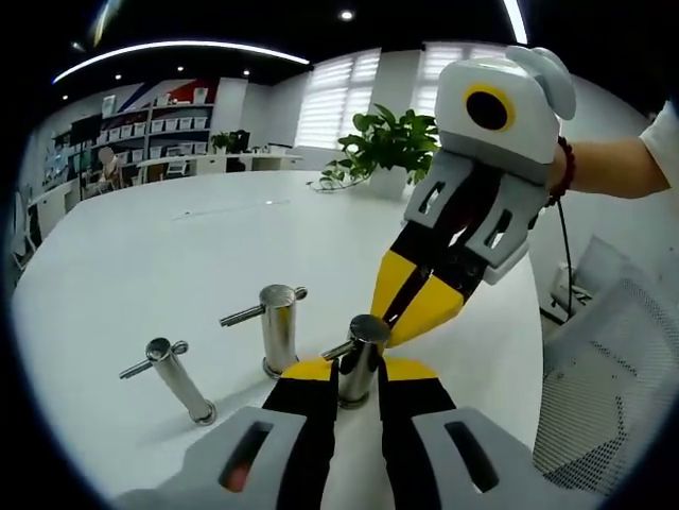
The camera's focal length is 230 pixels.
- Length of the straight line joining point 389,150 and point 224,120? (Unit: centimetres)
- Approximately 504.9 cm.
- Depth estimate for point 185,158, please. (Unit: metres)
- Approximately 2.137 m.
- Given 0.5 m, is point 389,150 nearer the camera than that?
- No.
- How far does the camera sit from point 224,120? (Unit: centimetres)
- Approximately 367.8 cm.
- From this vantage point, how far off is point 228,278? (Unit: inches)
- Approximately 8.4 in.
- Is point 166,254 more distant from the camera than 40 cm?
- No.
